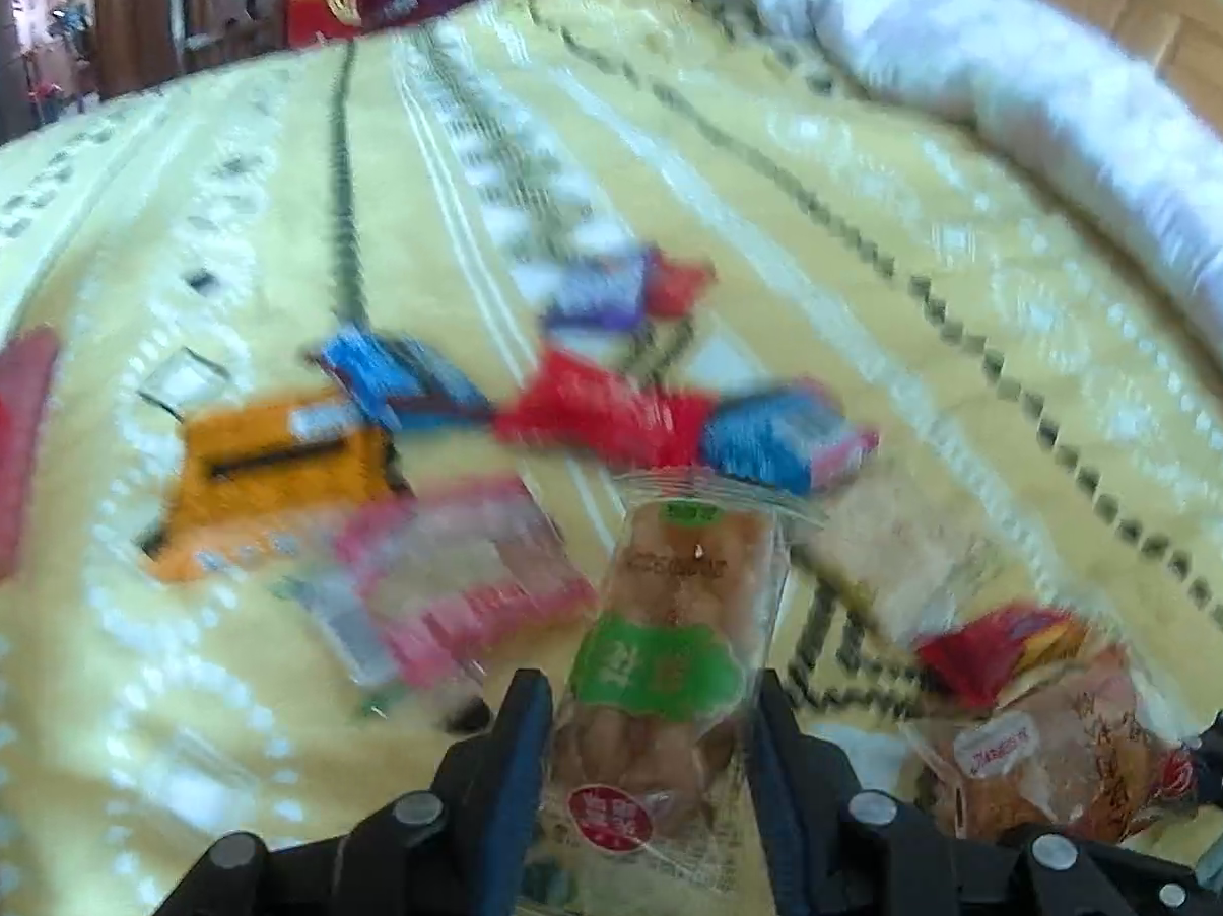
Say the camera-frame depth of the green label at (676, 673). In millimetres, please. About 102 millimetres.
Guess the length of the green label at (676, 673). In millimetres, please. About 31 millimetres.
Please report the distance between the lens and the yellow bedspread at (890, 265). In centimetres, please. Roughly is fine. About 37 centimetres.
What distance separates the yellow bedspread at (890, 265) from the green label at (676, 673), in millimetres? About 377 millimetres.
